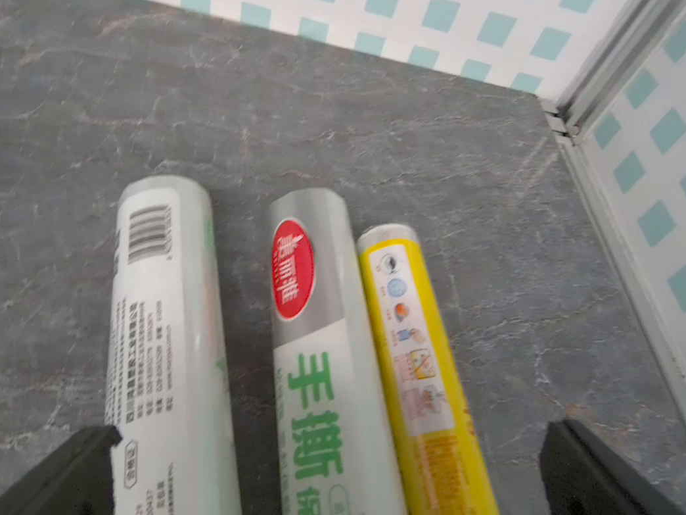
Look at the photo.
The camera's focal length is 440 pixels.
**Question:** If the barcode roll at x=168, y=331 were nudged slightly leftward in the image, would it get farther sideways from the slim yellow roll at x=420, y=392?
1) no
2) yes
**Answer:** 2) yes

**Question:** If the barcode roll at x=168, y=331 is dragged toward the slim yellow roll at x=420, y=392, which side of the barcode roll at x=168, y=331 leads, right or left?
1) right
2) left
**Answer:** 1) right

